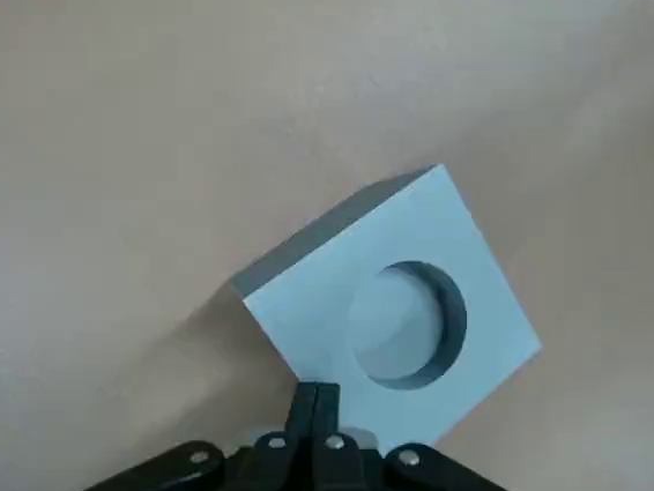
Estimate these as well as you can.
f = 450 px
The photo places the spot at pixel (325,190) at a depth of 24.2cm.
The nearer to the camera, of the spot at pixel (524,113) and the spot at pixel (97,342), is the spot at pixel (97,342).
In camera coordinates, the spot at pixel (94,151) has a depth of 21.4cm.
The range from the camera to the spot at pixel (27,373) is 20.9cm.
